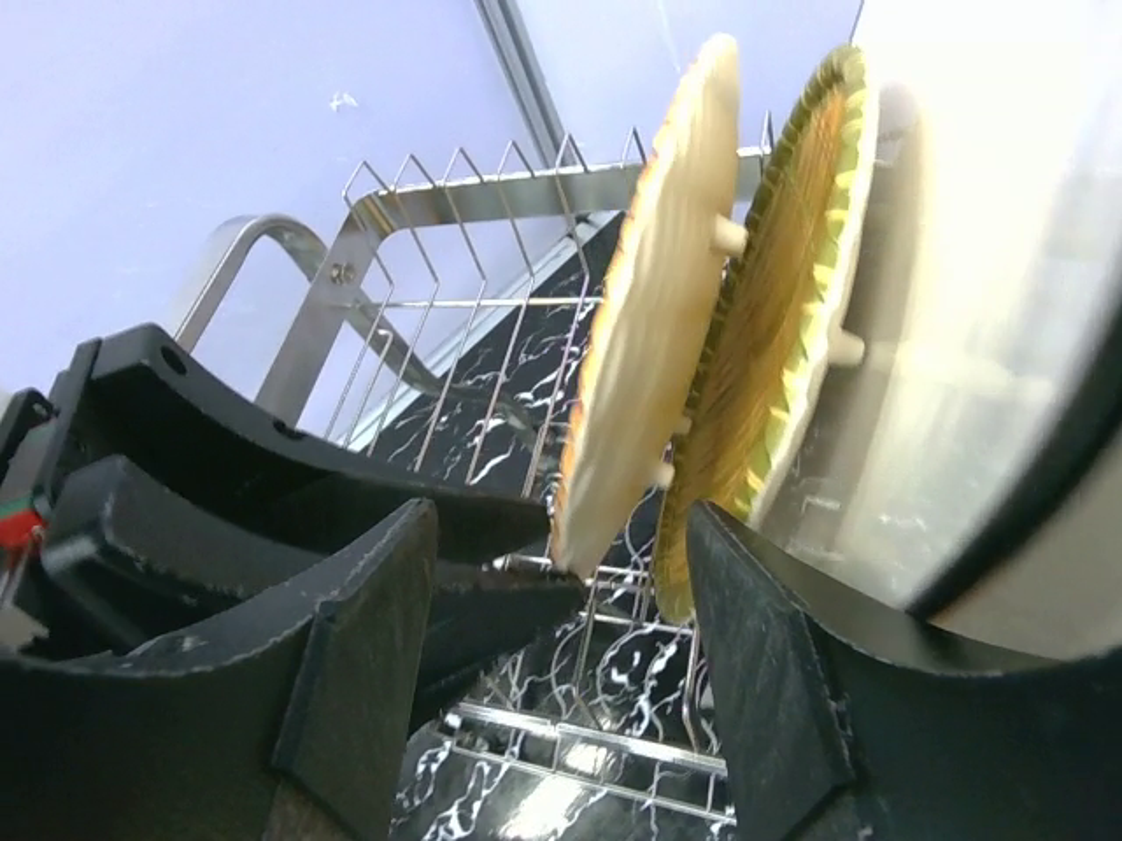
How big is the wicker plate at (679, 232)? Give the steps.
Real size: about 12.8 cm
Opposite edges: (574, 570), (737, 69)
Size in pixels = sqrt((737 - 574)^2 + (570 - 69)^2) = 527 px
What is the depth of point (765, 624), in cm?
9.1
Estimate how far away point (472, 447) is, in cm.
73.9
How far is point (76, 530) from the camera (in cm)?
10.8
